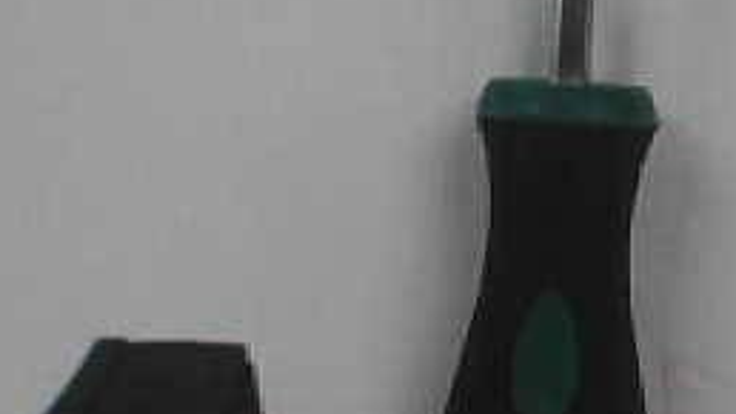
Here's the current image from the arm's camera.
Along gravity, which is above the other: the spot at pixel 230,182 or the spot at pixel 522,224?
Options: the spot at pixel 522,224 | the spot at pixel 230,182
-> the spot at pixel 522,224
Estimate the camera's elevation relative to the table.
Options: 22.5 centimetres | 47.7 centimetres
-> 22.5 centimetres
